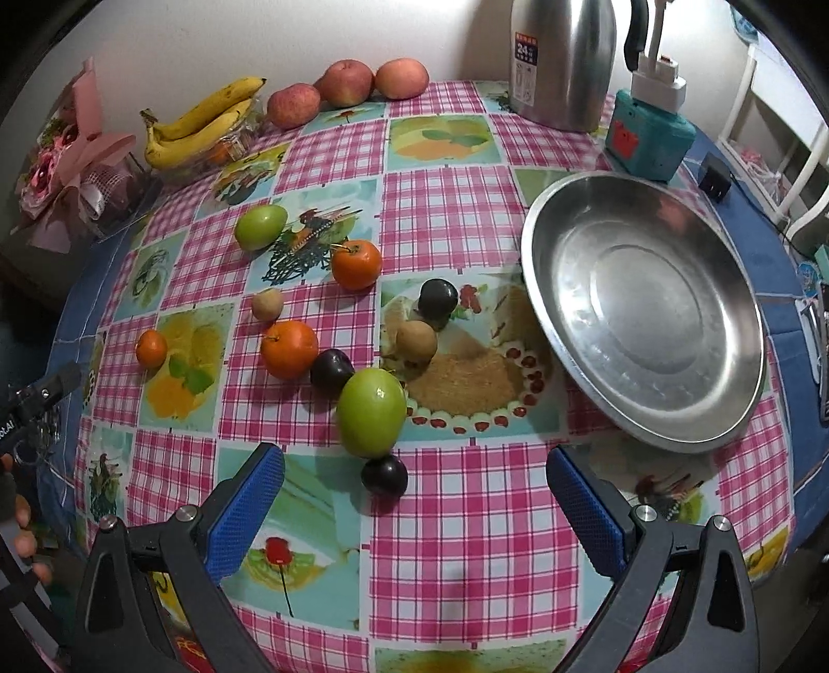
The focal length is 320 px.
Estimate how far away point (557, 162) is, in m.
0.26
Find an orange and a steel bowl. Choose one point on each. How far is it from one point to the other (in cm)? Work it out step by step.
Orange: pixel (289, 349), depth ≈ 18.6 cm
Steel bowl: pixel (646, 307), depth ≈ 19.6 cm
Gap in the image plane ≈ 25.9 cm
Depth gap = 19.6 − 18.6 = 1.0 cm
Distance = √(gap in the image plane² + depth gap²) = √(25.9² + 1.0²) = 25.9 cm
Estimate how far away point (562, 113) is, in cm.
26.0
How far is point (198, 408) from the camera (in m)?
0.21
